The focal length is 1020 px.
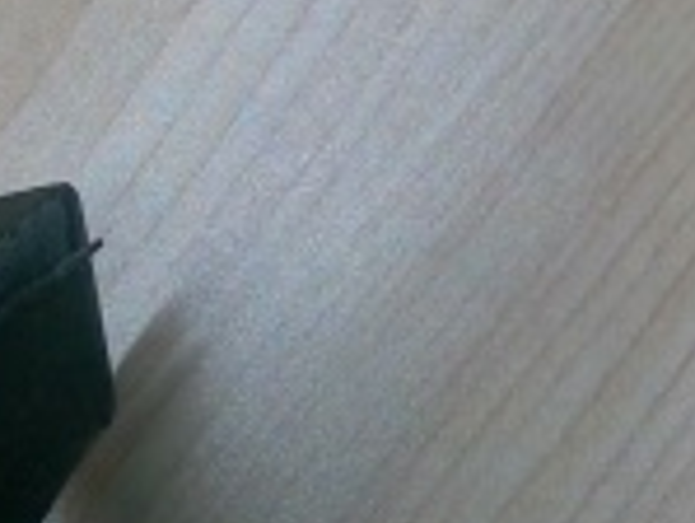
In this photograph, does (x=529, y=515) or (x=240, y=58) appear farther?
(x=240, y=58)

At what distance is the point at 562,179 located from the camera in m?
0.102

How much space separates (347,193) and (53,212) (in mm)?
32

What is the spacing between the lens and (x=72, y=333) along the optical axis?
0.084 meters

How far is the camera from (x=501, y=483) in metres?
0.092

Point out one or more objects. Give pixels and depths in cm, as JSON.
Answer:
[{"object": "bare worktop", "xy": [520, 30], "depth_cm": 10.9}]

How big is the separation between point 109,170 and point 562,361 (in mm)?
51

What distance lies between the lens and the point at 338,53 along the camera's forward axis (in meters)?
0.112

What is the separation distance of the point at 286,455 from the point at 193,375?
1.2 cm

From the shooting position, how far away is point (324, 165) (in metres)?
0.107

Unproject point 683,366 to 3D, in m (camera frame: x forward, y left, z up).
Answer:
(0.093, -0.032, -0.010)

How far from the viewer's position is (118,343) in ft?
0.341

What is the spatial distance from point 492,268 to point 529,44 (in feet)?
0.086

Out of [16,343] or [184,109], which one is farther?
[184,109]

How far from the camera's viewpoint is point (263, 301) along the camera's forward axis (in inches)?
4.04

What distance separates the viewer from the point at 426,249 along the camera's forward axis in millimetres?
102

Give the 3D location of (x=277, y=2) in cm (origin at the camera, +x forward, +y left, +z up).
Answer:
(11.5, 0.7, 2.9)

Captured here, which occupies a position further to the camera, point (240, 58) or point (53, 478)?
point (240, 58)
